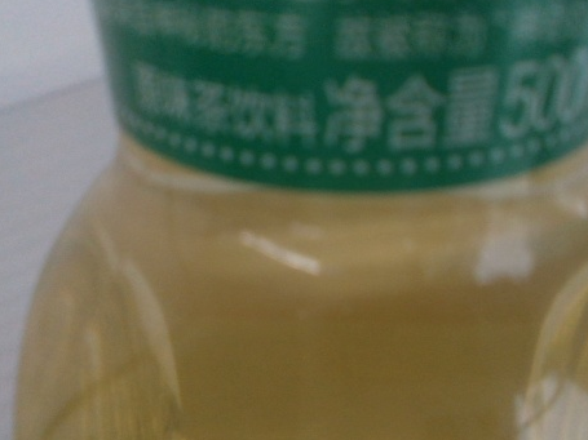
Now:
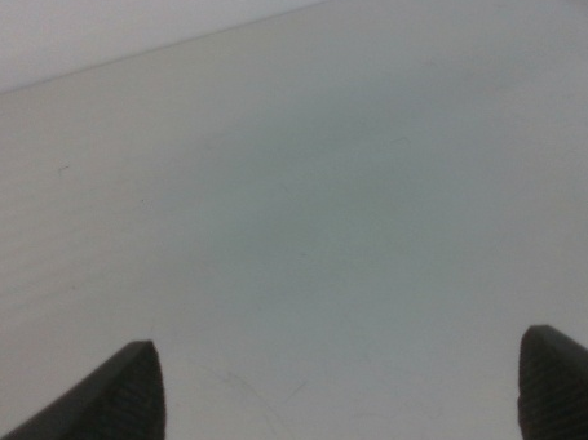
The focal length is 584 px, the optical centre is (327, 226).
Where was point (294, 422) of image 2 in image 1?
out of view
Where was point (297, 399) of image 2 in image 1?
out of view
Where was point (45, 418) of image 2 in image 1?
on the gripper
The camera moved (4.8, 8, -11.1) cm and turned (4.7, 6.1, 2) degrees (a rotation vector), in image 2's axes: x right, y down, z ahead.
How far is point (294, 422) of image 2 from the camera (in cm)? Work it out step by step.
In image 1: out of view, so can't triangulate
Depth ~ 34.6 cm
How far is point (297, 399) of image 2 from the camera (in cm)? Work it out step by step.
In image 1: out of view, so can't triangulate
Depth ~ 35.5 cm
